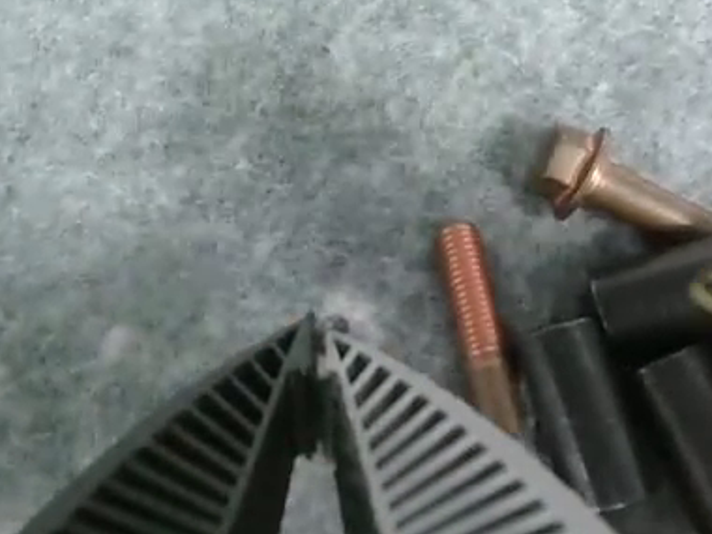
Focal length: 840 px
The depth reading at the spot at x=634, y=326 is 16 centimeters.
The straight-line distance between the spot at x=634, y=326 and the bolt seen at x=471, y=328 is 3 centimeters.
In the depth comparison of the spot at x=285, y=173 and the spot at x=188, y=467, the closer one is the spot at x=188, y=467.
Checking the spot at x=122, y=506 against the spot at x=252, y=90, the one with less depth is the spot at x=122, y=506.
